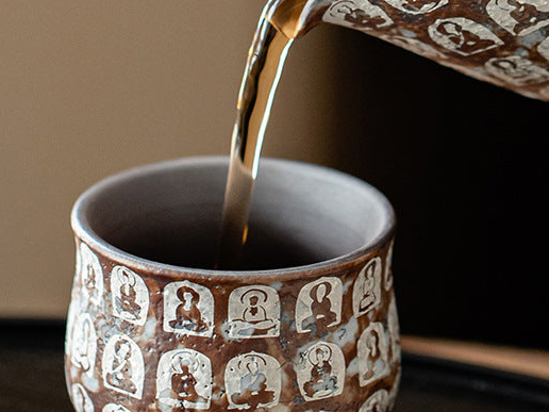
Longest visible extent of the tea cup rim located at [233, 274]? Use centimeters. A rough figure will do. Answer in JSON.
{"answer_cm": 7}
